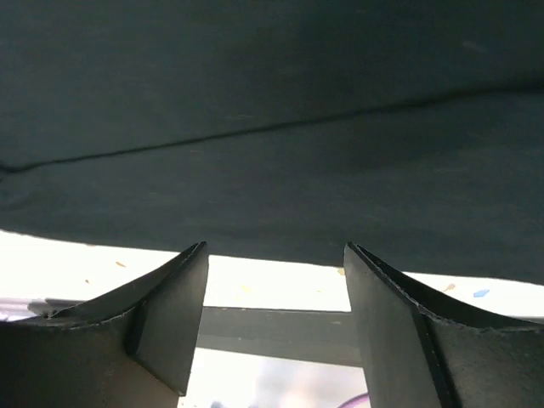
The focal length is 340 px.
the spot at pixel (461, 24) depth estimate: 11.9cm
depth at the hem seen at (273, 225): 23.8cm
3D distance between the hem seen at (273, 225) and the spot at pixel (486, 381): 19.0cm
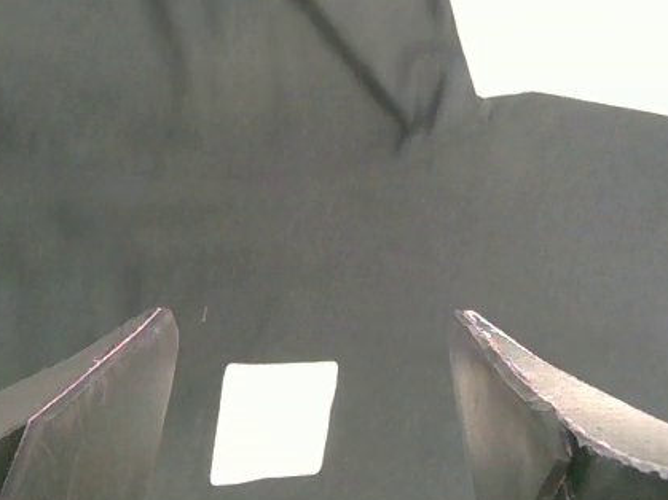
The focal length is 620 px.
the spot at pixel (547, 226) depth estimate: 30.0cm
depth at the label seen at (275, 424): 26.8cm
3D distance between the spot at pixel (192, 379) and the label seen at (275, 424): 4.3cm
